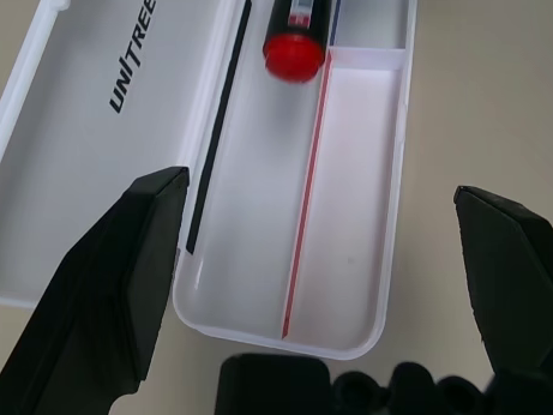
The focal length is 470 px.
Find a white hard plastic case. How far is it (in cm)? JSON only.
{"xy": [283, 268], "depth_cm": 19.9}
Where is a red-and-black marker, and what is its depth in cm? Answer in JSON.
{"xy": [299, 24], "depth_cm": 15.3}
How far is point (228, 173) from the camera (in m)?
0.22
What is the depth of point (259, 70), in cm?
23.6
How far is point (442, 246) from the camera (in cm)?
19.4
